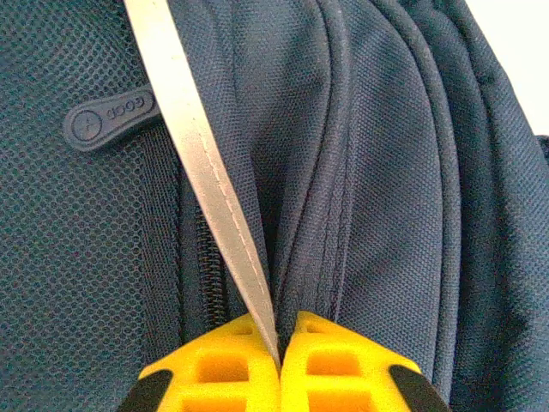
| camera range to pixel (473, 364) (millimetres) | 110 |
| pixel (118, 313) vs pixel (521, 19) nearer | pixel (118, 313) |
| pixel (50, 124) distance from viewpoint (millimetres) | 99 |
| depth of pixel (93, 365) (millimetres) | 97 |
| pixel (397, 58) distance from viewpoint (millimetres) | 111 |
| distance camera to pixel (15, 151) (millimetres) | 98 |
